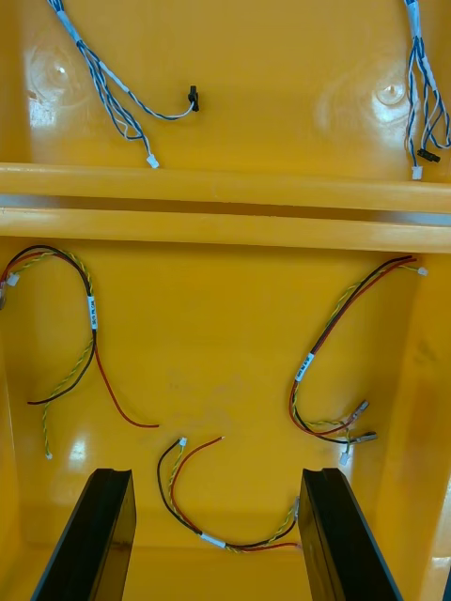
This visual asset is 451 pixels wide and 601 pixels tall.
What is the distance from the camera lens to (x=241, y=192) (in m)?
0.19

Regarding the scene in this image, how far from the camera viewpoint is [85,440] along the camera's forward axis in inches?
11.49

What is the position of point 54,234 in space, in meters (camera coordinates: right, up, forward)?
(-0.083, 0.034, 0.189)

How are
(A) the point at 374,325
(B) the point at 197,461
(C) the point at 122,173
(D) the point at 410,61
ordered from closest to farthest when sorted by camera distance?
(C) the point at 122,173
(D) the point at 410,61
(A) the point at 374,325
(B) the point at 197,461

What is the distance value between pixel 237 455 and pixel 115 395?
4.27 inches

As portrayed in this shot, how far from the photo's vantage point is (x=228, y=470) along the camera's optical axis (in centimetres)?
30.0

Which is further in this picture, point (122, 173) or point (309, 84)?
point (309, 84)

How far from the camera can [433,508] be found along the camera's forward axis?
0.24 meters

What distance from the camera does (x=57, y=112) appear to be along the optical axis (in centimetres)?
23.3

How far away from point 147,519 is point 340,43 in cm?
38.0

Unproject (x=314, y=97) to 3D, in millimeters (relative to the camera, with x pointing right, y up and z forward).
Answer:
(61, 128, 233)

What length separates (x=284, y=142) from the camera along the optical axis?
239 mm

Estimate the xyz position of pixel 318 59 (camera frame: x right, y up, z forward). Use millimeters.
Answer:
(63, 149, 227)

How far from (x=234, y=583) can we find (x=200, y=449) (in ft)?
0.38

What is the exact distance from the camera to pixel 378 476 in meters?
0.30

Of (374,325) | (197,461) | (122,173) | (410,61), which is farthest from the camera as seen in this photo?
(197,461)

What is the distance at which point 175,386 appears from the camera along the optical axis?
0.28m

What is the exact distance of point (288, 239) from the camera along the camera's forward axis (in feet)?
0.63

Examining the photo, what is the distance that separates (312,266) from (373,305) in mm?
55

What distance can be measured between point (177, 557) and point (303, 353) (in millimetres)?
210

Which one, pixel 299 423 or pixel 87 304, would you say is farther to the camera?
pixel 299 423

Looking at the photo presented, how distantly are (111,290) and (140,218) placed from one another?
0.09 metres

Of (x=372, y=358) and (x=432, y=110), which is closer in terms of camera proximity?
(x=432, y=110)
